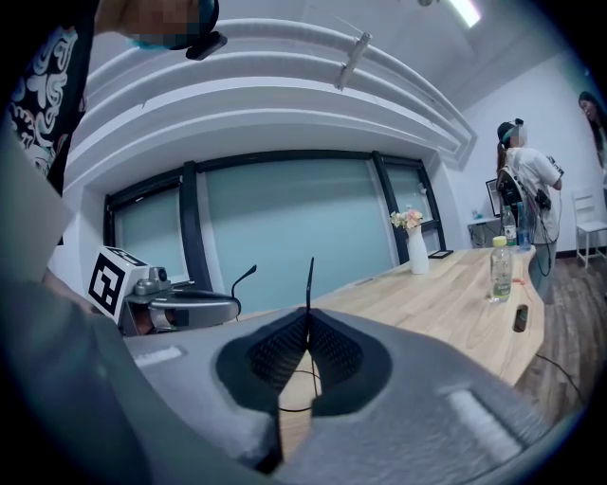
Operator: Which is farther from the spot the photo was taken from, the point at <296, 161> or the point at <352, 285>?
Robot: point at <296, 161>
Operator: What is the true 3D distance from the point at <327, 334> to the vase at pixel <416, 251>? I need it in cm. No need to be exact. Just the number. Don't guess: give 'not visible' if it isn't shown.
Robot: 76
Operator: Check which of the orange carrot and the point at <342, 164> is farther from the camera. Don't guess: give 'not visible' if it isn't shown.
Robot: not visible
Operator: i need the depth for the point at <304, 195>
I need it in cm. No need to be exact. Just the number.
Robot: 112
